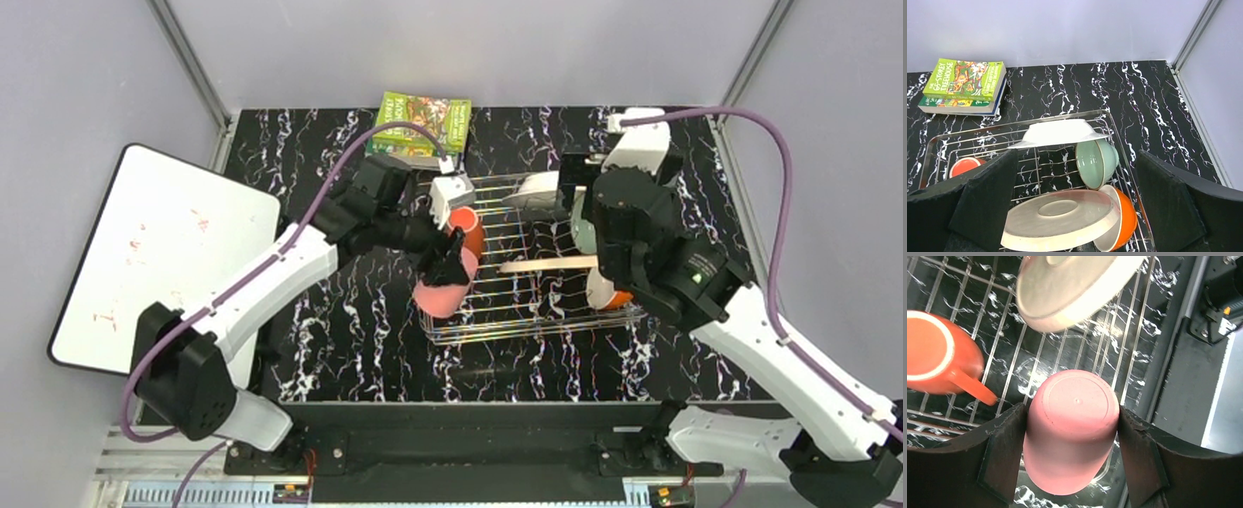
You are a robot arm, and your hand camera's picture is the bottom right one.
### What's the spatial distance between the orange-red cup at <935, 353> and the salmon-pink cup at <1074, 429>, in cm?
13.9 centimeters

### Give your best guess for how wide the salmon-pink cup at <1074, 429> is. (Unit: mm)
55 millimeters

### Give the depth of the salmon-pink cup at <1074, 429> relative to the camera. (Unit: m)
0.111 meters

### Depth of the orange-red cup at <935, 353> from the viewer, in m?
0.169 meters

